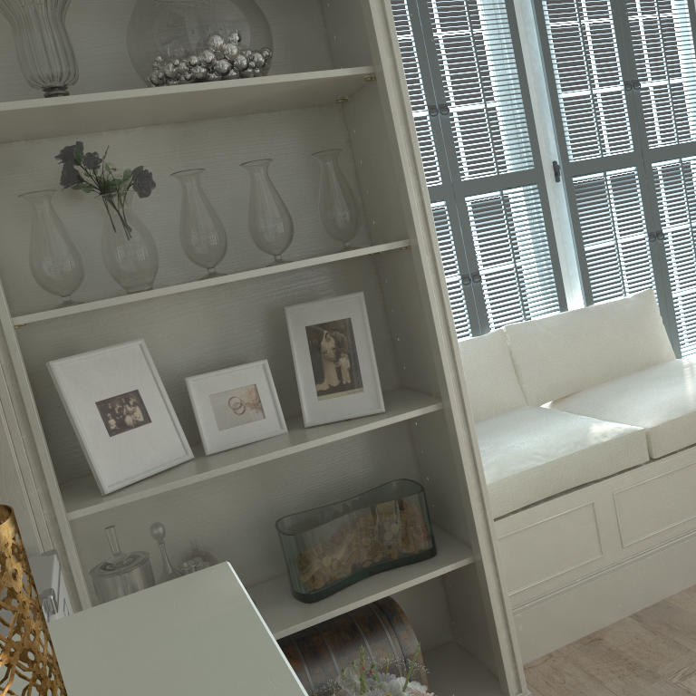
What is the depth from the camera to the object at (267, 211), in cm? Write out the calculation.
Opposite edges: (257, 159), (278, 263)
Actual size across the line of sight ~ 25.9 cm
Size in the image = sqrt((278 - 257)**2 + (263 - 159)**2) = 106 px
Focal length ~ 800 px
Depth = focal length * actual size / size in the image = 800 * 25.9 / 106 = 195.5 cm
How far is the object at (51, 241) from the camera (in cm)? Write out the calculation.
Opposite edges: (45, 190), (62, 306)
Actual size across the line of sight ~ 25.9 cm
Size in the image = sqrt((62 - 45)**2 + (306 - 190)**2) = 117 px
Depth = focal length * actual size / size in the image = 800 * 25.9 / 117 = 177.1 cm
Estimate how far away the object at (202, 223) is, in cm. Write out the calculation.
Opposite edges: (185, 169), (212, 277)
Actual size across the line of sight ~ 26.1 cm
Size in the image = sqrt((212 - 185)**2 + (277 - 169)**2) = 111 px
Depth = focal length * actual size / size in the image = 800 * 26.1 / 111 = 188.1 cm
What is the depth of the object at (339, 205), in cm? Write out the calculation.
Opposite edges: (329, 149), (345, 249)
Actual size across the line of sight ~ 25.6 cm
Size in the image = sqrt((345 - 329)**2 + (249 - 149)**2) = 101 px
Depth = focal length * actual size / size in the image = 800 * 25.6 / 101 = 202.8 cm
